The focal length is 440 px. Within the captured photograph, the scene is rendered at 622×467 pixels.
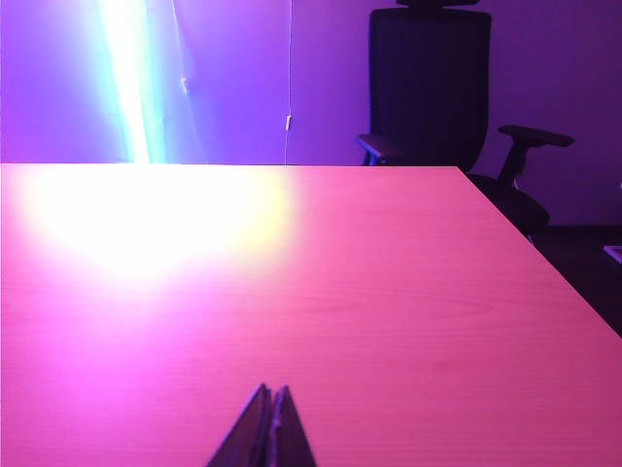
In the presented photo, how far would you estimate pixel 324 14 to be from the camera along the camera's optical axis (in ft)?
5.761

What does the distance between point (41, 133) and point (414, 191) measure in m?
1.834

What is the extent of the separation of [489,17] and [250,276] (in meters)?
1.564

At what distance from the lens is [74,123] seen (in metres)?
1.872

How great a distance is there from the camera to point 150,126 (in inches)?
75.04

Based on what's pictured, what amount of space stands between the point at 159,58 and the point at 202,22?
8.95 inches

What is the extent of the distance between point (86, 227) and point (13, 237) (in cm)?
7.3

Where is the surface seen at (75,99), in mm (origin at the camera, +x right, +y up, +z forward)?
(-996, 546, 1834)

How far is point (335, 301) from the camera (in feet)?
1.297

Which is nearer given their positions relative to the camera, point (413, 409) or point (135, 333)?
point (413, 409)

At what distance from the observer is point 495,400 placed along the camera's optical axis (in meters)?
0.299

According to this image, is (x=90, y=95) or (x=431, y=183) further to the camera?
(x=90, y=95)

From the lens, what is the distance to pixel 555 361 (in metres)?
0.333

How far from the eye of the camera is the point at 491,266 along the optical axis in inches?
17.87

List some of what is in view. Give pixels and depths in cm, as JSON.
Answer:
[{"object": "office chair", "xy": [432, 83], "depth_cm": 154.8}]

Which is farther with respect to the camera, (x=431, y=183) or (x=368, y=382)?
(x=431, y=183)

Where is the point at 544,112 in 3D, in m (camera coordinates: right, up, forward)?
(1.006, 0.528, 1.959)

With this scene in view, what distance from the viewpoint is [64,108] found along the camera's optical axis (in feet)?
6.046
